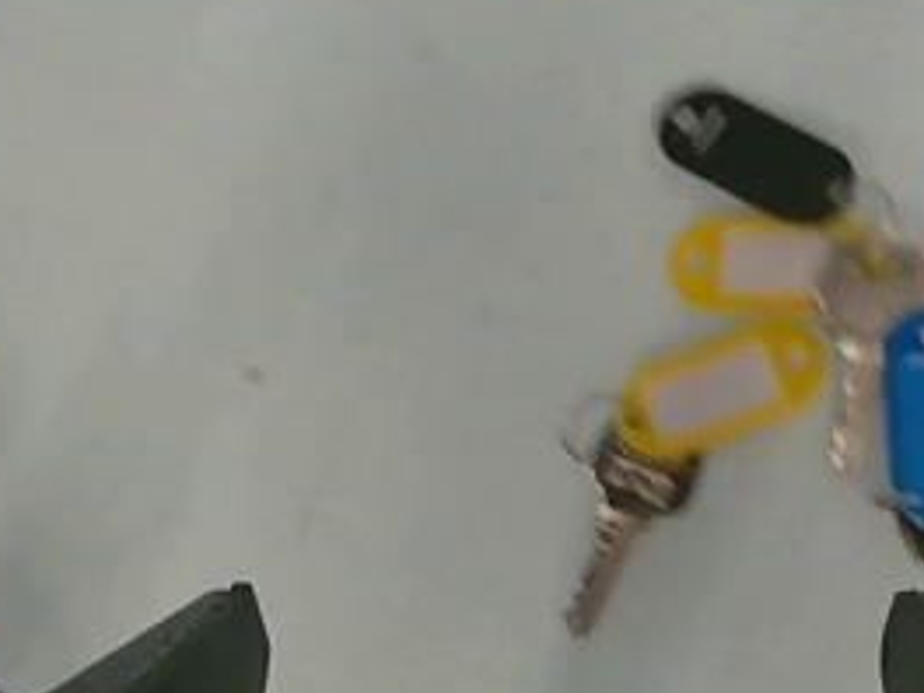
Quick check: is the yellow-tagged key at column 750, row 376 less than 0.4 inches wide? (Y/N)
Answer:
N
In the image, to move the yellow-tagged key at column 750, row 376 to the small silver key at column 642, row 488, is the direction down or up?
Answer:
down
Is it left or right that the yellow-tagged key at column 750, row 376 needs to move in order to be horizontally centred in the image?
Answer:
left
